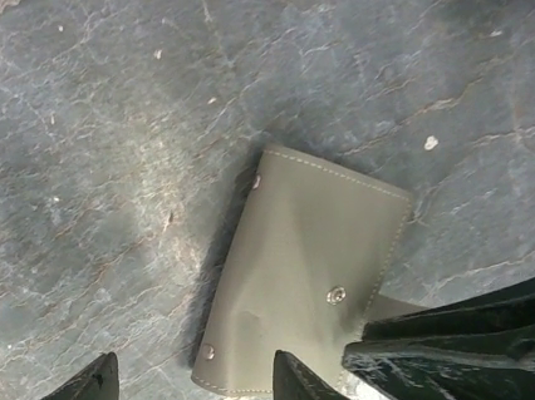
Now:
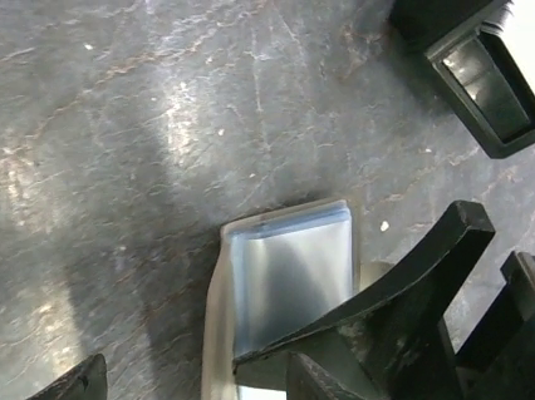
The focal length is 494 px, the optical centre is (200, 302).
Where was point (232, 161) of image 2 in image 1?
[181, 86]
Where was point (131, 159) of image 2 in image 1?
[46, 101]
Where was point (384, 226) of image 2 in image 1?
[431, 143]
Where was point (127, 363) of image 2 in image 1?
[87, 319]
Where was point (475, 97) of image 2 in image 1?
out of view
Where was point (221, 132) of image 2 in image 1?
[159, 54]
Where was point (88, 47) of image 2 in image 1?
out of view
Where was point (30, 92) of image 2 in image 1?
out of view
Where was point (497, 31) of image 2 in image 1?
out of view
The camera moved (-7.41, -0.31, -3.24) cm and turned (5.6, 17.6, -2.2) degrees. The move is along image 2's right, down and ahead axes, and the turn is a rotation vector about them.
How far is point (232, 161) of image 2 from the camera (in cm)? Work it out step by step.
Match in image 1: (181, 86)
Lens distortion: small
Without the rotation = (181, 86) rotated by (-5.6, -17.6, 2.2) degrees = (34, 128)
Shift in x = 34 − 232 = -198 px
Pixels from centre = 34 − 200 = -166 px
Depth = (focal length × move right − pixels from centre × move ahead) ÷ shift = (494 × (-7.41) − (-166) × (-3.24)) ÷ (-198) = (-3660.54 − 537.84) ÷ (-198) = -4198.38 ÷ (-198) = 21.2 cm
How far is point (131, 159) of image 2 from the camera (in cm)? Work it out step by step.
Match in image 1: (46, 101)
Lens distortion: small
Without the rotation = (46, 101) rotated by (-5.6, -17.6, 2.2) degrees = (-126, 120)
Shift in x = -126 − 131 = -257 px
Pixels from centre = -126 − 200 = -326 px
Depth = (focal length × move right − pixels from centre × move ahead) ÷ shift = (494 × (-7.41) − (-326) × (-3.24)) ÷ (-257) = (-3660.54 − 1056.24) ÷ (-257) = -4716.78 ÷ (-257) = 18.4 cm
